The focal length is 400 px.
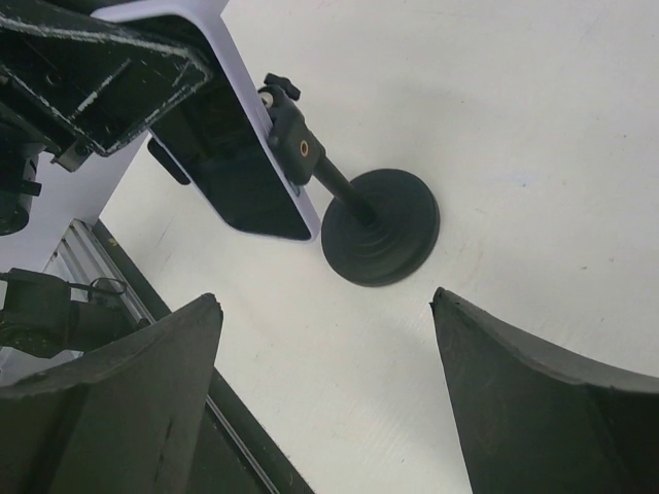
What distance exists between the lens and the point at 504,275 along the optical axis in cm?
30.2

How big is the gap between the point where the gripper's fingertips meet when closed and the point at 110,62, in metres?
0.140

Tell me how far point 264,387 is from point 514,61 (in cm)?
38.0

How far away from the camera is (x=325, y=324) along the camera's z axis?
1.232 feet

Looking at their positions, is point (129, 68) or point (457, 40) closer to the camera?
point (129, 68)

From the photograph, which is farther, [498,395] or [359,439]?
[359,439]

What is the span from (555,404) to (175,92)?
18.1cm

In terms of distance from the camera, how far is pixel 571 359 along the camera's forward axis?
0.084 metres

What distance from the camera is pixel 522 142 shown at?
32.6cm

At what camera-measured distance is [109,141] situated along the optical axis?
0.667 ft

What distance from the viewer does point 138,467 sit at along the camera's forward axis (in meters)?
0.084

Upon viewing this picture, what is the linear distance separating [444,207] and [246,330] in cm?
23.8

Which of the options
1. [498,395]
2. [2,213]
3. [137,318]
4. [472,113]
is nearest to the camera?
[498,395]

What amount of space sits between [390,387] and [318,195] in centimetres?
21.1

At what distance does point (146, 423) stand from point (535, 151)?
0.329 meters

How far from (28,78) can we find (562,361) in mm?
232

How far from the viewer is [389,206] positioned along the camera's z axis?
0.359 meters

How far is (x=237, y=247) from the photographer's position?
0.476 metres

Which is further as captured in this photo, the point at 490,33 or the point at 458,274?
the point at 490,33

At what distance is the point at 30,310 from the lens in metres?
0.436

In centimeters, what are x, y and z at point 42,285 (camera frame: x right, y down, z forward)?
(-33.2, 3.8, 45.9)

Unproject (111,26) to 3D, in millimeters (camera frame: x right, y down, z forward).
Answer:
(-91, -94, 165)

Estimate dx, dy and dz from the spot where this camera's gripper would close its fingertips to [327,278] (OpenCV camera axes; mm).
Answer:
(-1, 8, 241)

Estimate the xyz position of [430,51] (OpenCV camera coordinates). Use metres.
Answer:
(0.103, -0.205, 0.408)

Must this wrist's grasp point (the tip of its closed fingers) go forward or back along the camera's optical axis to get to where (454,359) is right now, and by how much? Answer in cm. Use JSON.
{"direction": "back", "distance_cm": 2.4}

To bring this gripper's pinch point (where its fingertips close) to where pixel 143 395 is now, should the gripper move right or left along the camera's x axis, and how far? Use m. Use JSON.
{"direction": "left", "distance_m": 0.039}

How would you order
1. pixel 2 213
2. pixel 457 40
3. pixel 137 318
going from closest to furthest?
pixel 2 213, pixel 457 40, pixel 137 318
